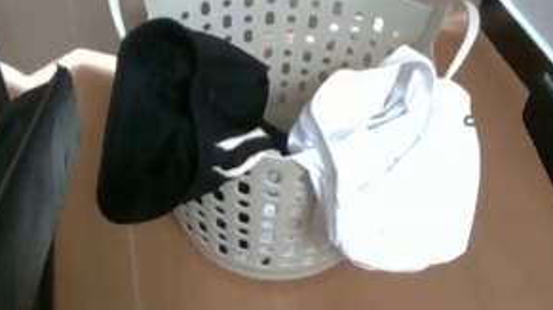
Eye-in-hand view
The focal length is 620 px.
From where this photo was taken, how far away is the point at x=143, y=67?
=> It's about 683 mm away.
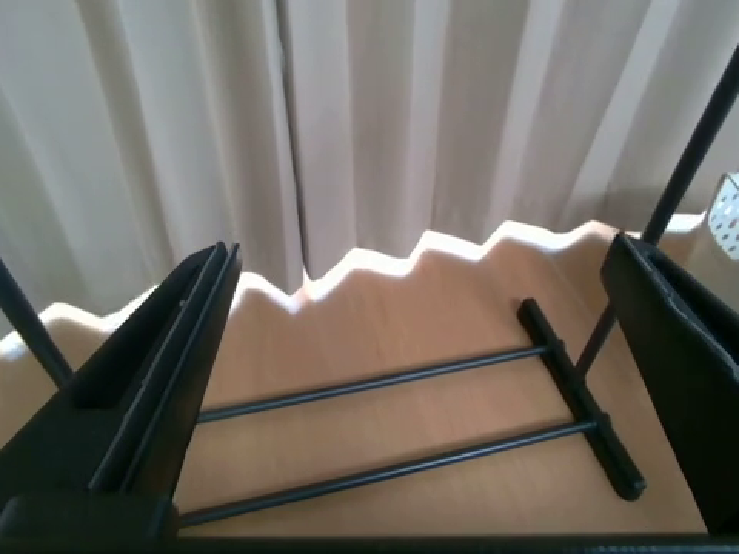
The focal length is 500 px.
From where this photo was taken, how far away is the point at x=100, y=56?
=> It's about 692 mm away.
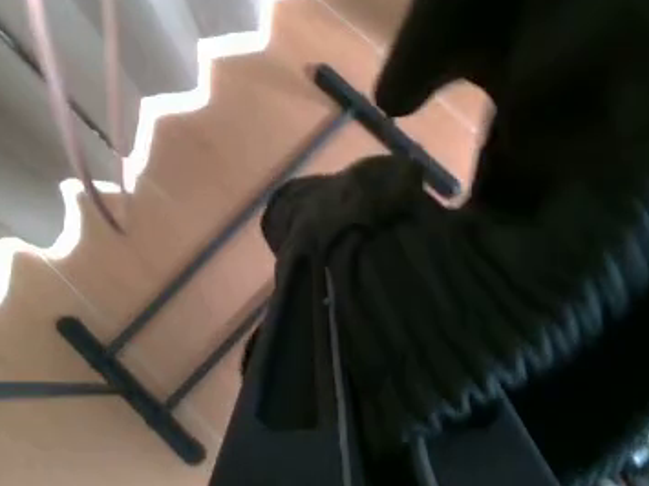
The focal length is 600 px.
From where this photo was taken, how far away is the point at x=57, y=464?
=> It's about 1131 mm away.
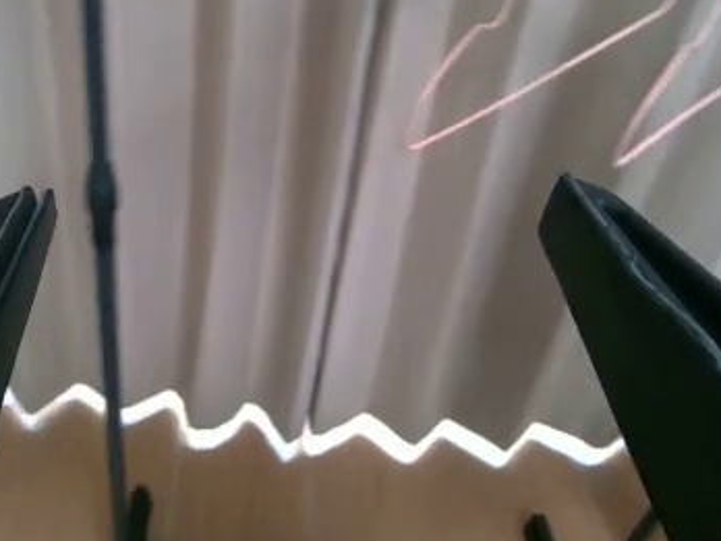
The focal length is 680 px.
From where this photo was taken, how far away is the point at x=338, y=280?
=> It's about 1146 mm away.
